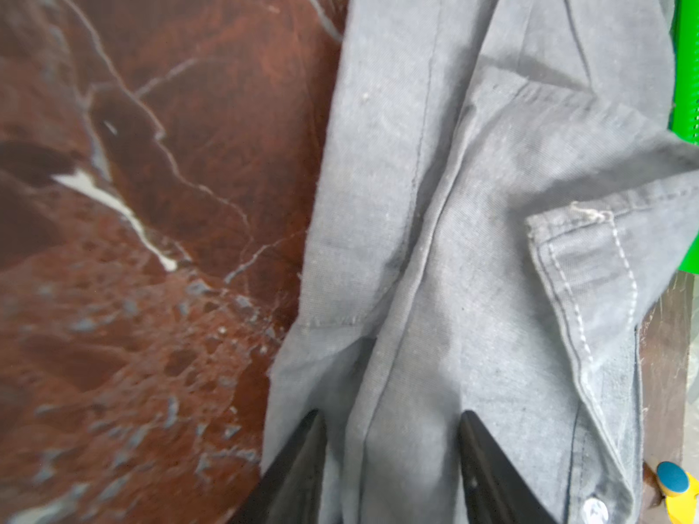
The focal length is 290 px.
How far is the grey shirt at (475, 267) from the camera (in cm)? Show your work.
Physical span ≈ 10.6 cm
Opposite edges: (309, 229), (651, 308)
Span in the image = √((651 - 309)² + (308 - 229)²) = 351 px
Distance = focal length × physical span / span in the image = 290 × 10.6 / 351 = 8.8 cm
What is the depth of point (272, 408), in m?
0.085
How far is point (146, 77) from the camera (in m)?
0.069
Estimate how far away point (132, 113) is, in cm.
6.8
